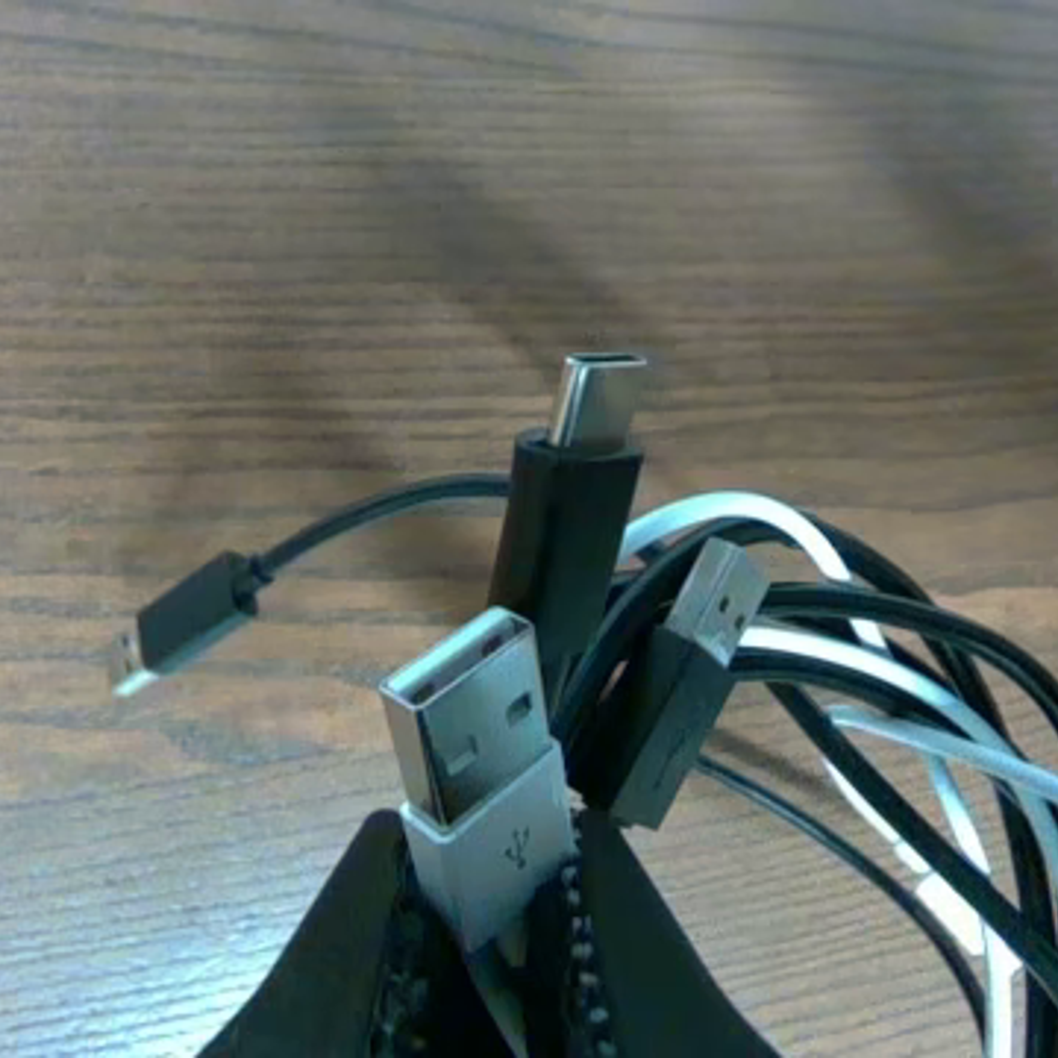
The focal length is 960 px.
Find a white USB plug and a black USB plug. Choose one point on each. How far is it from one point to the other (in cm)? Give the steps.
White USB plug: at (483, 809), depth ≈ 7.6 cm
Black USB plug: at (653, 718), depth ≈ 10.4 cm
Gap across the image ≈ 1.8 cm
Depth gap = 10.4 - 7.6 = 2.8 cm
Total distance = √(gap across the image² + depth gap²) = √(1.8² + 2.8²) = 3.3 cm
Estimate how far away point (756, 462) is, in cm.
28.1
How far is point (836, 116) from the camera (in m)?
0.308
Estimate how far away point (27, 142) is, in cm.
24.7
